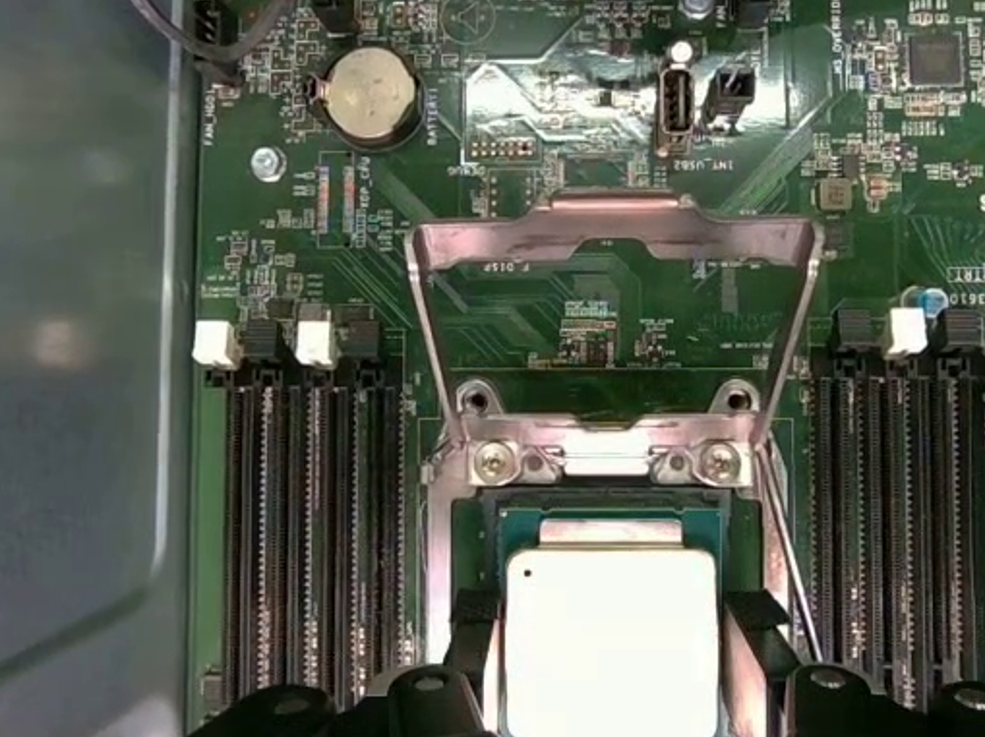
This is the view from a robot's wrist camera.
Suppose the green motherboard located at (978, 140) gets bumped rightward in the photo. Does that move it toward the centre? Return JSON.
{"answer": "no"}
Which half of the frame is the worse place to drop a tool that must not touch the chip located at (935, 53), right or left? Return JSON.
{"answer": "right"}
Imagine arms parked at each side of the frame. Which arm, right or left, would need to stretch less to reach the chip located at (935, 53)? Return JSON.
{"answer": "right"}
